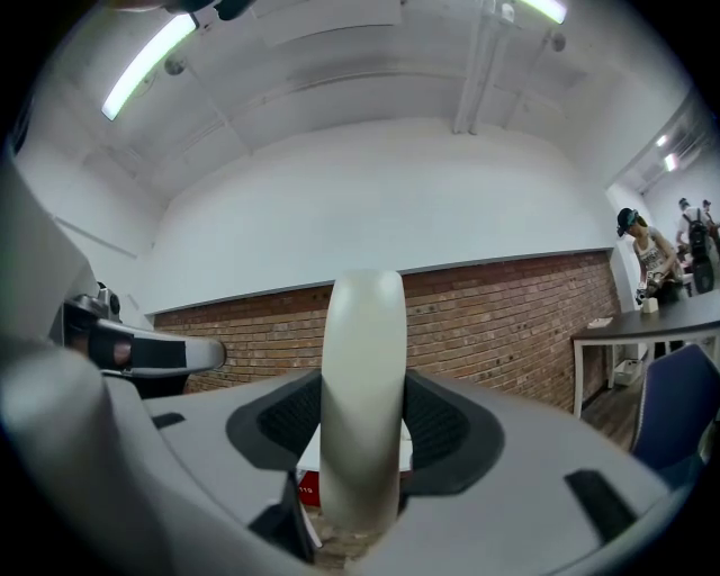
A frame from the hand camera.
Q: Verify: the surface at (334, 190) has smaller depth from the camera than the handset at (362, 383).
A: No
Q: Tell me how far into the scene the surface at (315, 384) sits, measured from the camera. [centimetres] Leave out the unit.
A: 9
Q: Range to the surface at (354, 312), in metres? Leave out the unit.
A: 0.11
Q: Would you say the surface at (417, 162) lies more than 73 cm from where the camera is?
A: Yes
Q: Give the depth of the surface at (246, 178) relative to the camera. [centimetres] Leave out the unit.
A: 139
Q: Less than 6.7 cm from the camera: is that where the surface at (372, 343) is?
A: No
